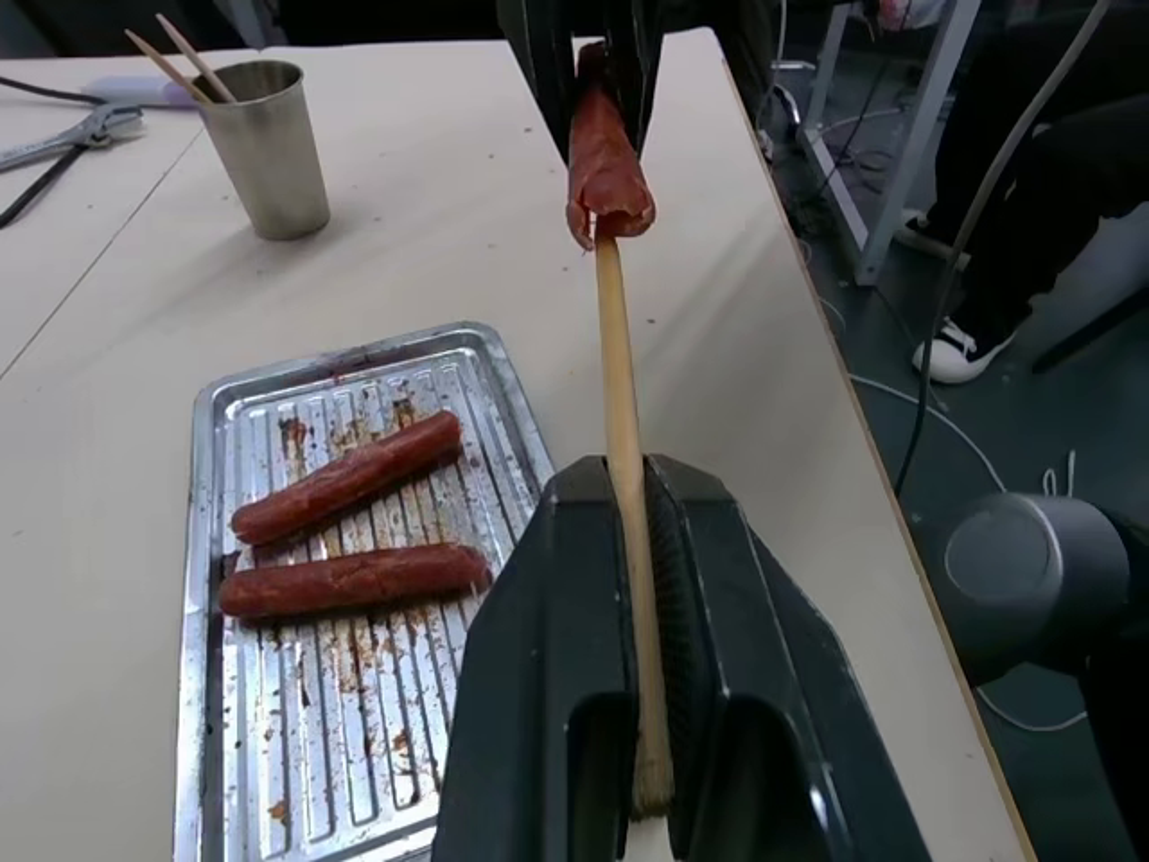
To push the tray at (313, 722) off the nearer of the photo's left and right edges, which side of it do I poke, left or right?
right

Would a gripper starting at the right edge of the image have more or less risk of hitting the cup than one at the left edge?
less

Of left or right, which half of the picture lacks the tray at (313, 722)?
right

